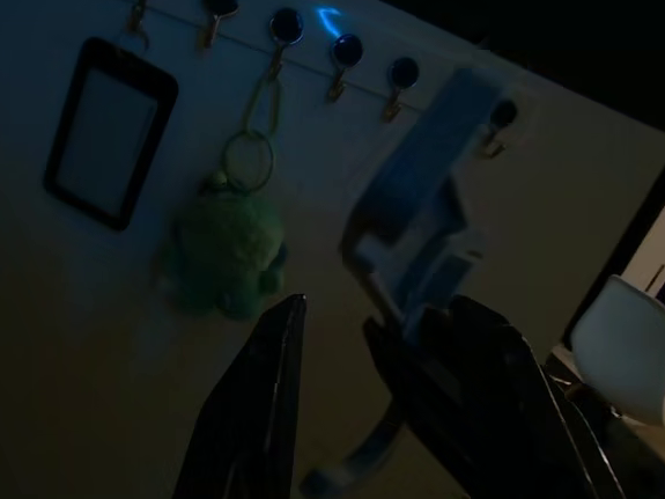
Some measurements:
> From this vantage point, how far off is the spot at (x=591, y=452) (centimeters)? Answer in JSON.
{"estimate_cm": 6.7}
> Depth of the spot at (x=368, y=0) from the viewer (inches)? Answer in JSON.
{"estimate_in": 11.2}
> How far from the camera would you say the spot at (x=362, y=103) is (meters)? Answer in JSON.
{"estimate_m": 0.307}
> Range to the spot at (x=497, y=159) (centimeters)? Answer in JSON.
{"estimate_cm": 34.0}
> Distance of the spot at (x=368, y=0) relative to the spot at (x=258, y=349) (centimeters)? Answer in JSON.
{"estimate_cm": 26.6}
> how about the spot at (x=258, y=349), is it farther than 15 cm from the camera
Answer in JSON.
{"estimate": false}
